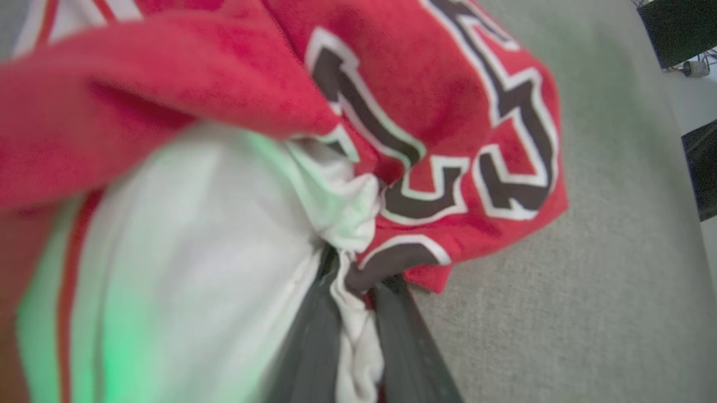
- What's the distance to pixel <580, 362> from the camera position? Roughly is fine.
- Pixel <580, 362> lies at roughly 9 cm from the camera.
- Please estimate how far pixel <623, 247> lies from pixel <587, 56>. Roughly is fine.
- As the crow flies, pixel <623, 247> to pixel <587, 56> is 10 cm.
- From this vantage point, how far off is pixel <623, 247>? Roughly is fine.
- From the lens, pixel <623, 247> is about 11 cm away.
